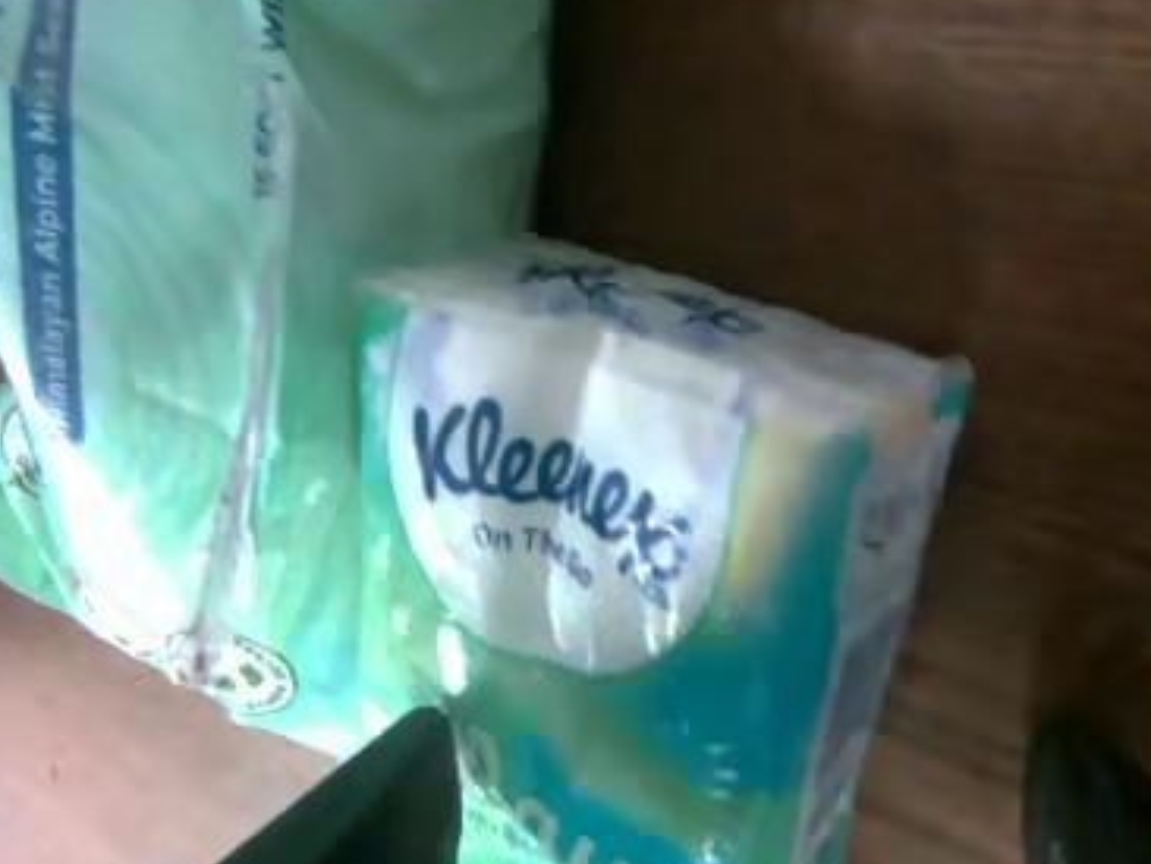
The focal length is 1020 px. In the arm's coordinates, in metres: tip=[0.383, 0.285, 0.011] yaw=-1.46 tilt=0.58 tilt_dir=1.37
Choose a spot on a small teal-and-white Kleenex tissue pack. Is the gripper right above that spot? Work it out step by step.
Small teal-and-white Kleenex tissue pack: at (646, 620)
Where the gripper would land: (727, 766)
Error right in the picture ≈ 0.000 m
Error up in the picture ≈ 0.020 m
Picture right, in the arm's axes = (cos(yaw), sin(yaw)) = (cos(-1.46), sin(-1.46)) = (0.111, -0.994)
Picture up, in the arm's axes = (-sin(yaw), cos(yaw)) = (0.994, 0.111)
Move = error right * picture right + error up * picture up = 0.000 * (0.111, -0.994) + 0.020 * (0.994, 0.111) = (0.020, 0.002) m
Goal = tip + move = (0.383, 0.285) + (0.020, 0.002) = (0.403, 0.287) m
Length of the move = sqrt(0.020^2 + 0.002^2) = 0.02010 m
Lined up (within 0.02 m)? 0.02010 >= 0.02, so no
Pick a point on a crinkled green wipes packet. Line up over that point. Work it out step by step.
Crinkled green wipes packet: at (209, 212)
Where the gripper would land: (727, 766)
Error right in the picture ≈ -0.041 m
Error up in the picture ≈ 0.051 m
Picture right, in the arm's axes = (cos(yaw), sin(yaw)) = (cos(-1.46), sin(-1.46)) = (0.111, -0.994)
Picture up, in the arm's axes = (-sin(yaw), cos(yaw)) = (0.994, 0.111)
Move = error right * picture right + error up * picture up = -0.041 * (0.111, -0.994) + 0.051 * (0.994, 0.111) = (0.046, 0.046) m
Goal = tip + move = (0.383, 0.285) + (0.046, 0.046) = (0.429, 0.331) m
Length of the move = sqrt(0.046^2 + 0.046^2) = 0.065 m
Lined up before moving (within 0.02 m)? 0.065 >= 0.02, so no
